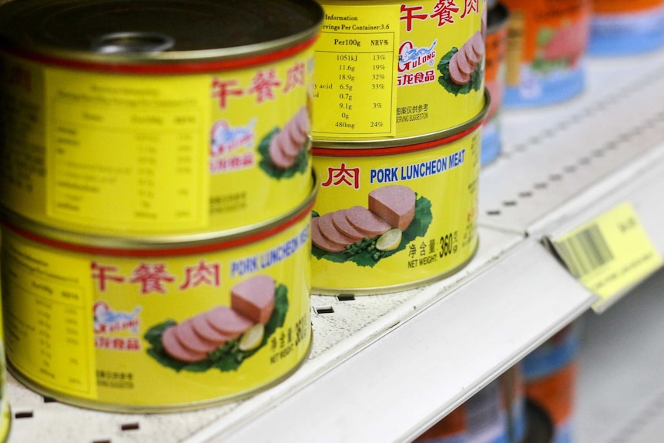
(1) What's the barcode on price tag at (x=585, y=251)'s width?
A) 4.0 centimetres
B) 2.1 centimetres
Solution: B)
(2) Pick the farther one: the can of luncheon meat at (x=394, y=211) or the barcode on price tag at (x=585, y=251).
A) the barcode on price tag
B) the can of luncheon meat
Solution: A)
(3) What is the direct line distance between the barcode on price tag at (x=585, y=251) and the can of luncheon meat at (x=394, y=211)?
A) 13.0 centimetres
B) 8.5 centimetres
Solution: A)
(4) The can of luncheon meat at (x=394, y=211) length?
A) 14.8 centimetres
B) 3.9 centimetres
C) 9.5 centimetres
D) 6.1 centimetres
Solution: C)
